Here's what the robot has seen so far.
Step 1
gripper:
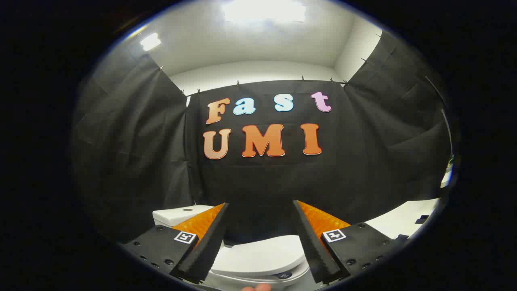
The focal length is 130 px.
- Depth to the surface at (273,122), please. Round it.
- 48 inches
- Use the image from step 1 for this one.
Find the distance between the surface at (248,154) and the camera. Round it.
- 46 inches
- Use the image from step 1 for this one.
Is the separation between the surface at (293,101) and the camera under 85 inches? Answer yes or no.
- Yes
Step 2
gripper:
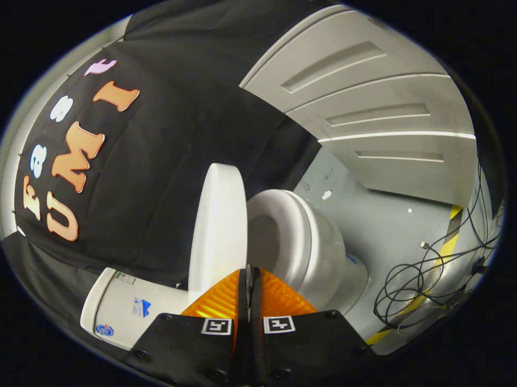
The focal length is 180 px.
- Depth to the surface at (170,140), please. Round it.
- 30 inches
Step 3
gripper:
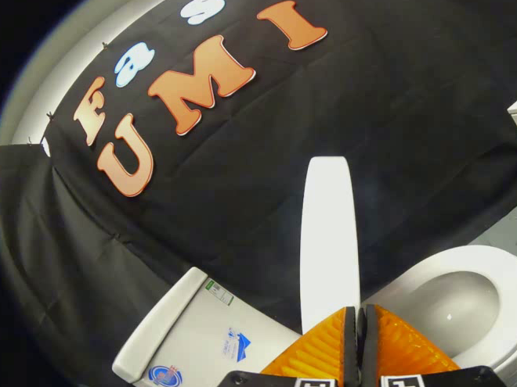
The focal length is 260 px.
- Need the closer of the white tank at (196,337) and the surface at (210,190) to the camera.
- The white tank at (196,337)
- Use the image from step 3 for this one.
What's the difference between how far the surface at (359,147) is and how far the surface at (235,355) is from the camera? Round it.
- 19 inches
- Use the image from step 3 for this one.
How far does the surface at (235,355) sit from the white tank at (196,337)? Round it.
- 3 inches
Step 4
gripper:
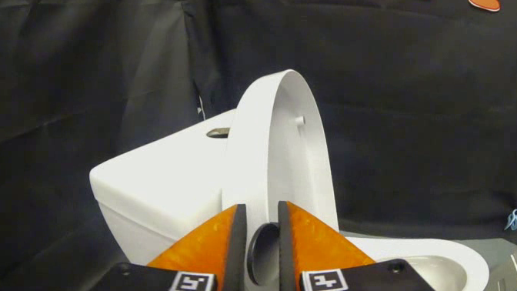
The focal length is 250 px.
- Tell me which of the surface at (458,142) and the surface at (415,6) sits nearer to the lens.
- The surface at (415,6)
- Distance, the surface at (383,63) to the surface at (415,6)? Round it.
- 11 inches
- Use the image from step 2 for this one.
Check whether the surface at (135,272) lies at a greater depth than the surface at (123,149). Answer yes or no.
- Yes
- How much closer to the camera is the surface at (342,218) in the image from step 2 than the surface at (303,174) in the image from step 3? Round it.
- 9 inches
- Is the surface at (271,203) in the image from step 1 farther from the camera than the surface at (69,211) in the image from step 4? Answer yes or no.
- Yes
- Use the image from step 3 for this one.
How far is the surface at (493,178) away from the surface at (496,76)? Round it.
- 21 inches
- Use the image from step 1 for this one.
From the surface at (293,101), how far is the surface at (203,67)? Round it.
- 109 inches
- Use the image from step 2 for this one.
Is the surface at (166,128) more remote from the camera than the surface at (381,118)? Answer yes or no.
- Yes
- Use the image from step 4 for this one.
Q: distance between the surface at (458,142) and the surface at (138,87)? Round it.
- 49 inches
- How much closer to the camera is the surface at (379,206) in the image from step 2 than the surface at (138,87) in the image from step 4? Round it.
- 13 inches
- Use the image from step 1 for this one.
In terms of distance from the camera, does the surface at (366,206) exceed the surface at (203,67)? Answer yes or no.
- No
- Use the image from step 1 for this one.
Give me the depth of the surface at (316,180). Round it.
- 40 inches
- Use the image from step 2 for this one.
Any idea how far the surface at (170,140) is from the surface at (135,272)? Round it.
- 37 inches
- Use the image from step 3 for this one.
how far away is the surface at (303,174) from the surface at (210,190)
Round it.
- 14 inches
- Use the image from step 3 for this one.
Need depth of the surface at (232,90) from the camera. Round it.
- 34 inches
